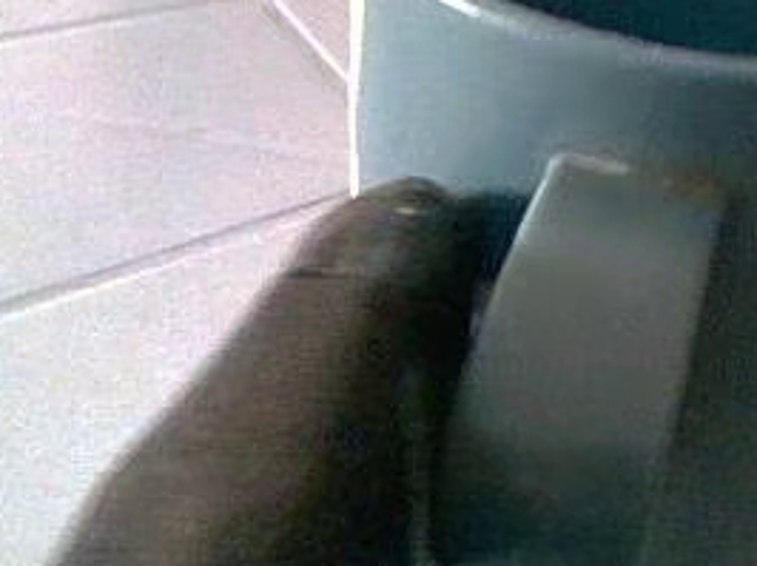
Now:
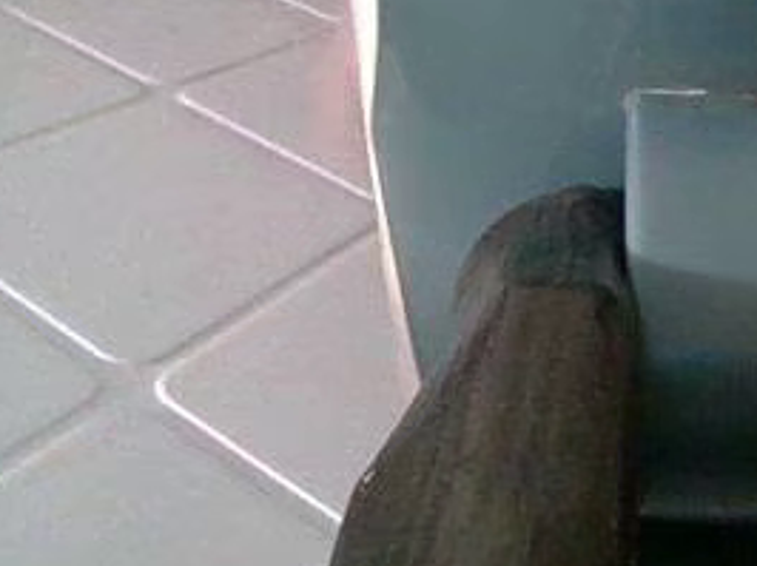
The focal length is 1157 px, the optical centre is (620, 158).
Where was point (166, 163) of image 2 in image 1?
[186, 74]
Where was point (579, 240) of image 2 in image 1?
on the gripper
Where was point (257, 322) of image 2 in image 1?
[99, 298]
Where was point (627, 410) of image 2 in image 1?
on the gripper
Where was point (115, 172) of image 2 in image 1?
[115, 78]
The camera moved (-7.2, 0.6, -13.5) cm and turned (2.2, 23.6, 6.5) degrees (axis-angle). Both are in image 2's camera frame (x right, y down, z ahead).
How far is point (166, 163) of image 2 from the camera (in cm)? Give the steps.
Match in image 1: (186, 74)
Lens distortion: small
Corrected for the turn = (186, 74) rotated by (-2.2, -23.6, -6.5) degrees = (-508, 198)
Parallax in x = -508 - 166 = -674 px
Pixels from centre = -508 - 620 = -1128 px
Depth = (focal length × move right - pixels from centre × move ahead) / parallax = (1157 × (-7.2) - (-1128) × (-13.5)) / (-674) = (-8330.4 - 15228) / (-674) = -23558.4 / (-674) = 35.0 cm
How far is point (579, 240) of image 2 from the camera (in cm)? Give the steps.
Match in image 1: it moves with the camera, so can't triangulate
Depth ≈ 8.0 cm
